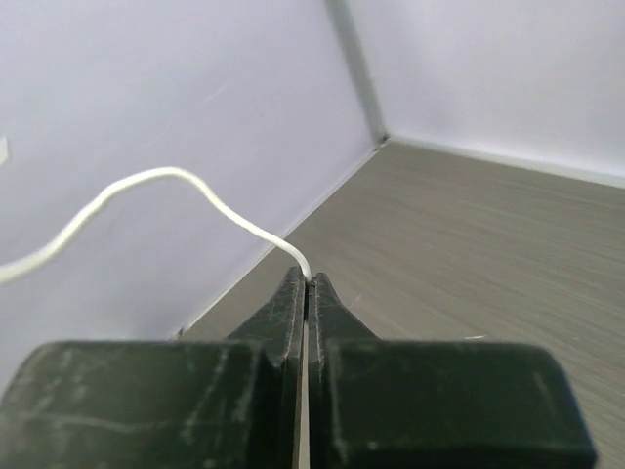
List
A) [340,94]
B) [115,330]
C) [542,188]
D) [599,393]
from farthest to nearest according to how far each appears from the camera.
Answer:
[340,94], [115,330], [542,188], [599,393]

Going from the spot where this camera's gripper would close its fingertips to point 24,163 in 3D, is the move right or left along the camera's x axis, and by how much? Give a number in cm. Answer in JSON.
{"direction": "left", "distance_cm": 41.5}

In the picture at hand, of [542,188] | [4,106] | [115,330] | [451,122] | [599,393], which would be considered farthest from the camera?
[451,122]

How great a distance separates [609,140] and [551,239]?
0.180 meters

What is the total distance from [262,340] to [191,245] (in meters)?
0.708

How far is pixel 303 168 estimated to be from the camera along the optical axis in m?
0.850

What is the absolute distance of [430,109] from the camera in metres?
0.788

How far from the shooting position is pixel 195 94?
2.162 feet

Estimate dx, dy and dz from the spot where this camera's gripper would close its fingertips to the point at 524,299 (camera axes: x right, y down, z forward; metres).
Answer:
(0.284, 0.069, 0.356)

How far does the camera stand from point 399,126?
2.925 feet

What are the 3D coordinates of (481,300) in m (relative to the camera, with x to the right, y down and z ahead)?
(0.233, 0.092, 0.529)

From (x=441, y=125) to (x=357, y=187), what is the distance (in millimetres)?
215

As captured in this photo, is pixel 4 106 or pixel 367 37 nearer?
pixel 4 106

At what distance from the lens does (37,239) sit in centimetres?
58.8

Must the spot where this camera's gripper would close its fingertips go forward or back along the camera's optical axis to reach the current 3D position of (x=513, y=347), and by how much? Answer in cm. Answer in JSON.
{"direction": "back", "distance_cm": 11.4}

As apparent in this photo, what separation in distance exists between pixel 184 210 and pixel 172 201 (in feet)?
0.095

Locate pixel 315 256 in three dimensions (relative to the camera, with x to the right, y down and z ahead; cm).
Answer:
(0.4, 4.2, 72.2)

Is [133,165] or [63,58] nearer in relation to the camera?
[63,58]

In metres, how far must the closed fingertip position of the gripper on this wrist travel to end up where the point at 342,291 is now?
0.496

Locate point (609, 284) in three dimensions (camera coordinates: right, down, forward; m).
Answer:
(0.372, 0.064, 0.475)

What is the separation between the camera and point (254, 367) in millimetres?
40

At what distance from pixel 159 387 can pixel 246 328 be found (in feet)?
0.190

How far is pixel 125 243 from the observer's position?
671mm

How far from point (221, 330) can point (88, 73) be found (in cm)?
45.9

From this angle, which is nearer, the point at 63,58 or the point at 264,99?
the point at 63,58

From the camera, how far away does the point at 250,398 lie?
0.038 metres

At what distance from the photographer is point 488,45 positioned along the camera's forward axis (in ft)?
1.985
